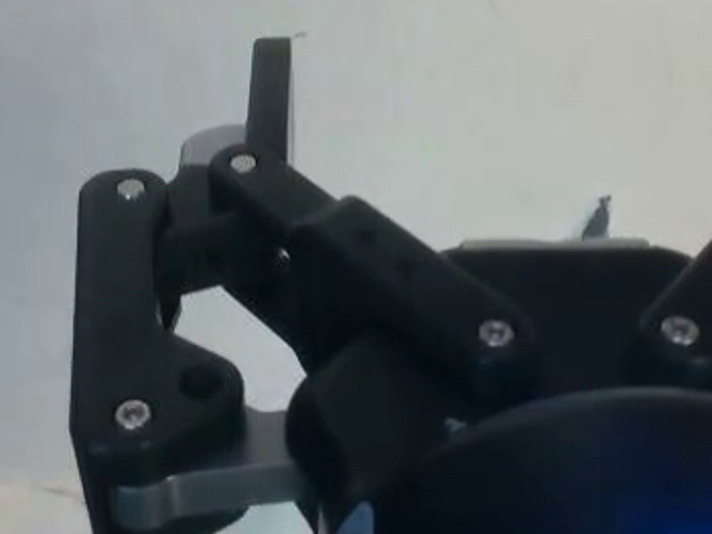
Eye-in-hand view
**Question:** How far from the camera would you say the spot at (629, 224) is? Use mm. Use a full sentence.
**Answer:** Measured from the camera, the spot at (629, 224) is 529 millimetres away.

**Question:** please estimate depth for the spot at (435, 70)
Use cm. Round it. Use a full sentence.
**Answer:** The depth of the spot at (435, 70) is 47 centimetres.

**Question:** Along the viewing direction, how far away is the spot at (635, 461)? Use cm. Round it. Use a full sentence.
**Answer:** The distance from the camera to the spot at (635, 461) is 11 centimetres.

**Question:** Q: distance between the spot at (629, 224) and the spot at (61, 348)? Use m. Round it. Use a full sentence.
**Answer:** The direct distance between the spot at (629, 224) and the spot at (61, 348) works out to 0.26 metres.

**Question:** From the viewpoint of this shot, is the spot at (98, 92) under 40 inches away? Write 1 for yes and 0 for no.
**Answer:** 1

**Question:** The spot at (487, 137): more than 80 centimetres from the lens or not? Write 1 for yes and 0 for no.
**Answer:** 0

